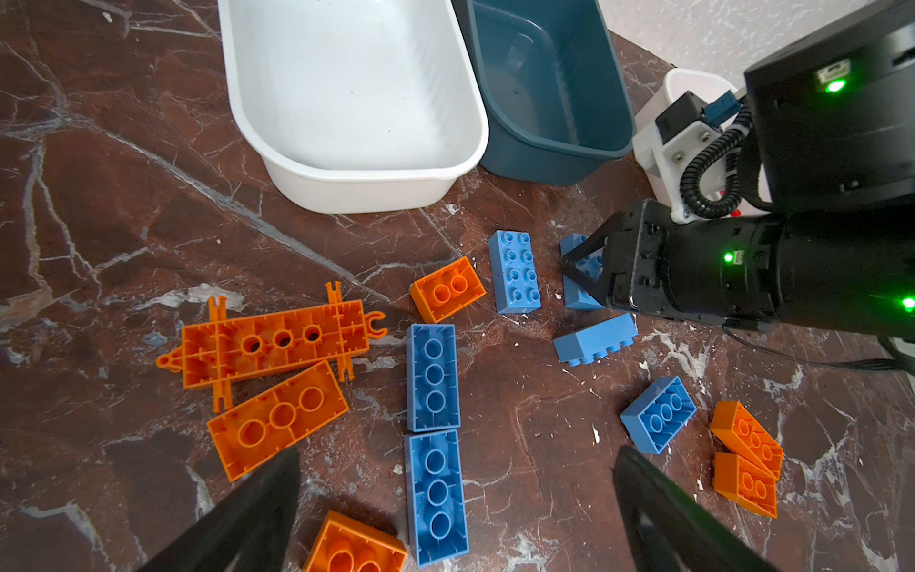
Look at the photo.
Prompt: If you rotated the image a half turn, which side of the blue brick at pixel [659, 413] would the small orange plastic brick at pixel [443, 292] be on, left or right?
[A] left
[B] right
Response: [B] right

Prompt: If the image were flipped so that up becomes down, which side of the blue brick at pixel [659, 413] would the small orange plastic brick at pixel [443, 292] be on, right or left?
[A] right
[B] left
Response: [B] left

